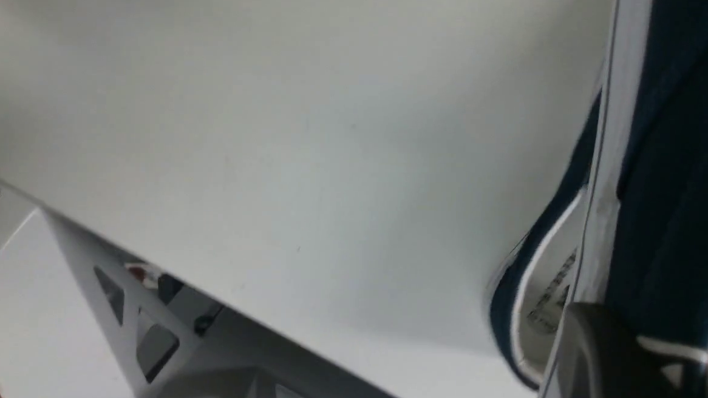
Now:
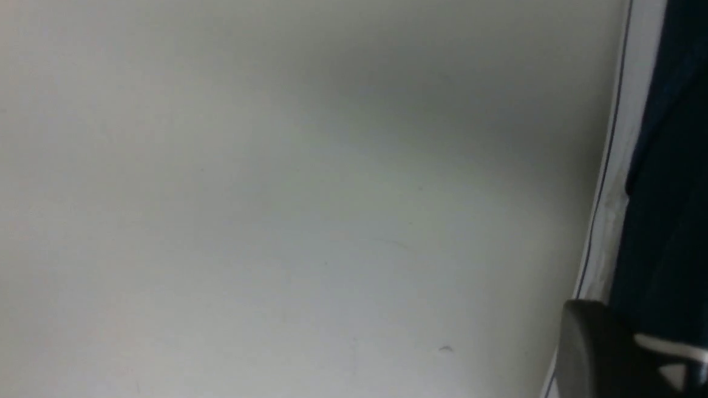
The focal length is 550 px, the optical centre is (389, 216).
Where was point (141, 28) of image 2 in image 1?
out of view
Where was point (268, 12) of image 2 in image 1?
out of view
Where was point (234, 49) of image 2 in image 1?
out of view
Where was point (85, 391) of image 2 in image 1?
[192, 114]
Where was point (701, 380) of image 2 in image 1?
on the gripper
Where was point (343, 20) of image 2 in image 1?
out of view
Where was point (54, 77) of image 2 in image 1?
out of view
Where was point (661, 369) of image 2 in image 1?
on the gripper
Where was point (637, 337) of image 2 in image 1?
on the gripper
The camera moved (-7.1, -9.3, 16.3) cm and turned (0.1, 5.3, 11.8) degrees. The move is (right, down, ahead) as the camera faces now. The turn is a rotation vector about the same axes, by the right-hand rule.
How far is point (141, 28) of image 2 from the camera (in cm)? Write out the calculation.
Same point in image 1: out of view, so can't triangulate
Depth by eye ~ 17.1 cm
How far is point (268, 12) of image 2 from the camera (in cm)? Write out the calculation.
Same point in image 1: out of view, so can't triangulate
Depth by eye ~ 17.0 cm
